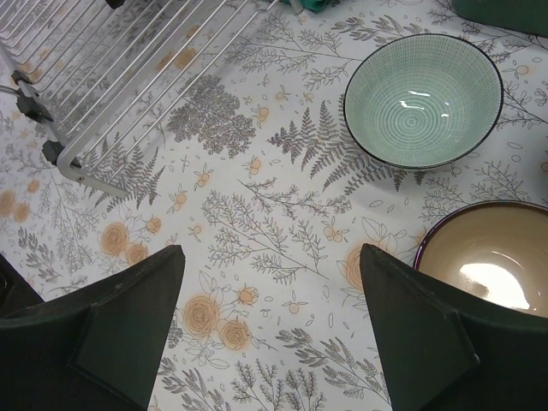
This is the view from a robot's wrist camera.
Input: Estimate the camera's range to pixel (219, 282). A rough figure will do. Tell me briefly.
Output: 0.34 meters, roughly.
Input: Estimate the camera's range to pixel (166, 158). A rough figure will do. Tell me briefly.
Output: 0.39 meters, roughly.
Input: Estimate the camera's range to pixel (37, 253). A rough figure will do. Tell me briefly.
Output: 0.43 meters, roughly.
Input: Estimate the camera's range to pixel (131, 190). A rough figure will do. Tell me briefly.
Output: 0.40 meters, roughly.
Input: Estimate the camera's range to pixel (517, 65). A rough figure will do. Tell me briefly.
Output: 0.29 meters, roughly.
Input: Estimate the camera's range to pixel (62, 77). A rough figure will do. Tell me briefly.
Output: 0.49 meters, roughly.
Input: Quick check: how far is pixel (37, 253) from pixel (166, 158)? A rough figure will do. Tell me briefly.
Output: About 0.22 meters.
